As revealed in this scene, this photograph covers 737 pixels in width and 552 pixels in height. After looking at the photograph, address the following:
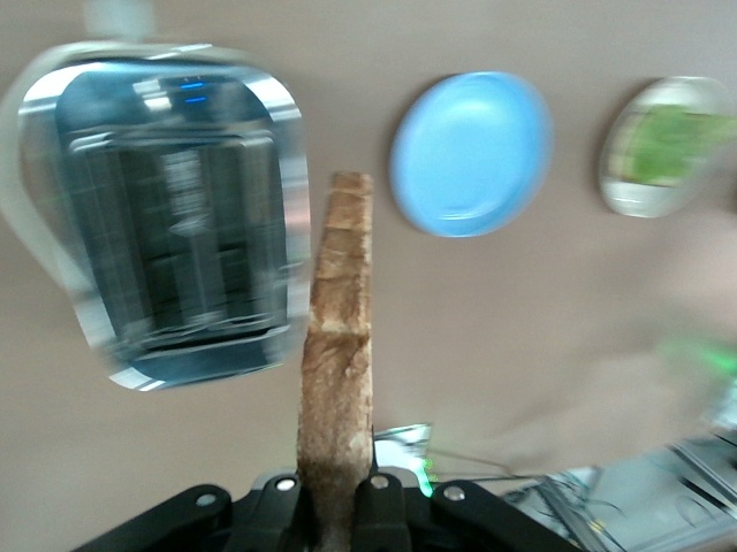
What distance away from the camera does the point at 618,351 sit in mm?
867

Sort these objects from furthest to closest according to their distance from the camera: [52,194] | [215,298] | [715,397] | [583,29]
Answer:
[715,397], [583,29], [215,298], [52,194]

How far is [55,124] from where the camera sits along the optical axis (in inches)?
9.95

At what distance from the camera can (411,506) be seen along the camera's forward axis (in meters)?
0.114

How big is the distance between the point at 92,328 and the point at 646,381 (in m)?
1.036

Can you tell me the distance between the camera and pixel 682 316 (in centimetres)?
88.9

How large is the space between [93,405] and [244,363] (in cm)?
29.5

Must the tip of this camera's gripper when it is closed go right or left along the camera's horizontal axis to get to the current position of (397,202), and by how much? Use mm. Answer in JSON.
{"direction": "right", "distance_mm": 42}

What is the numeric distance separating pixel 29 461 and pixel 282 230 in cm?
48.2

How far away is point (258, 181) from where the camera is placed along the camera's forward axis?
30.9cm

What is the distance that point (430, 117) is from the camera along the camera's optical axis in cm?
50.7

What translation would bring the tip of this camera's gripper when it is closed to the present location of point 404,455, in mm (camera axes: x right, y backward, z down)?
(66, -601, 239)

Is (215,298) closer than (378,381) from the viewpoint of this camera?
Yes

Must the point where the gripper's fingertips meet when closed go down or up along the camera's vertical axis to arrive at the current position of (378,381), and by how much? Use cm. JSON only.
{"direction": "down", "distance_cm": 9.1}

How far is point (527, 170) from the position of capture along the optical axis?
0.578 metres

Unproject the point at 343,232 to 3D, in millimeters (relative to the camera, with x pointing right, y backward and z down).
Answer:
(-10, -158, -17)

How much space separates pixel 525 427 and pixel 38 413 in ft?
2.595

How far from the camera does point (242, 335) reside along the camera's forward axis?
0.358m

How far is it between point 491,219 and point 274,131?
37.0cm

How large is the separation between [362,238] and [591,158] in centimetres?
58.7

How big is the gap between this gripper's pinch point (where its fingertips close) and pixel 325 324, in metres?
0.057

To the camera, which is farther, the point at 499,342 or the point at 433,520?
the point at 499,342

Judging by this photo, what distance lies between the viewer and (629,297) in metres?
0.802

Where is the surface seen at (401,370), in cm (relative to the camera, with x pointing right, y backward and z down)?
(4.5, -68.8, 13.8)

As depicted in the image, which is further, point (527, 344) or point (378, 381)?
point (527, 344)

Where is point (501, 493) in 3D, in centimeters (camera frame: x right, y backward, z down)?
(27.9, -95.5, 45.9)

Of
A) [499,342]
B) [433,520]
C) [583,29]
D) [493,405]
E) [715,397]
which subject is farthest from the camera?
[715,397]
